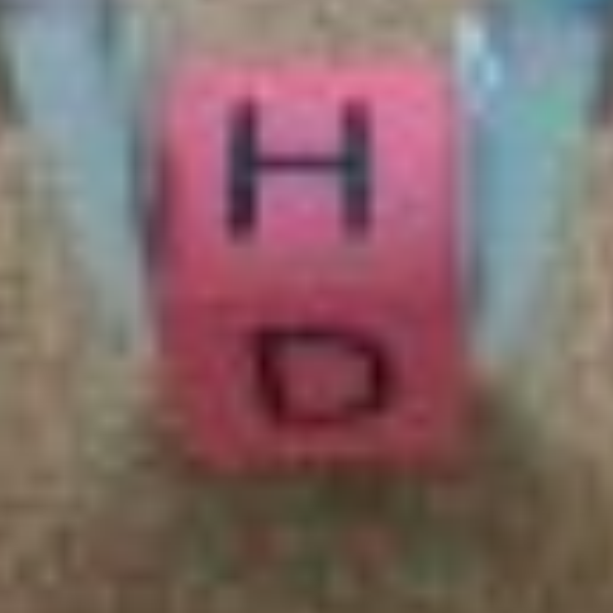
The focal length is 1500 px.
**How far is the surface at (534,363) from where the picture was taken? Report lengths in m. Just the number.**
0.208

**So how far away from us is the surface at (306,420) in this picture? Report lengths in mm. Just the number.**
191

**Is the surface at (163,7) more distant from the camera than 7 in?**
Yes.

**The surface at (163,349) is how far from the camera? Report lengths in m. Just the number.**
0.186

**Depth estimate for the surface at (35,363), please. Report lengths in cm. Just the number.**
21.4

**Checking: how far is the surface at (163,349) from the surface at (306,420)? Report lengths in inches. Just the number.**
0.8

